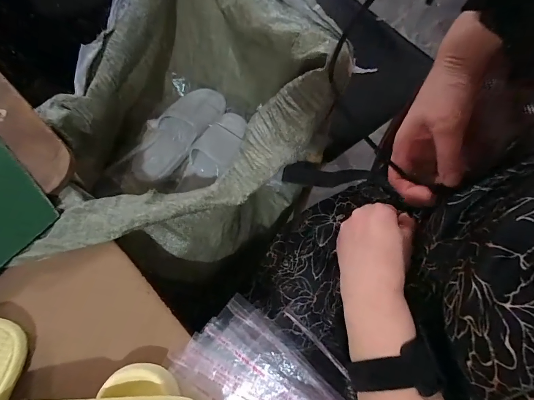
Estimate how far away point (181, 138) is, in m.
0.674
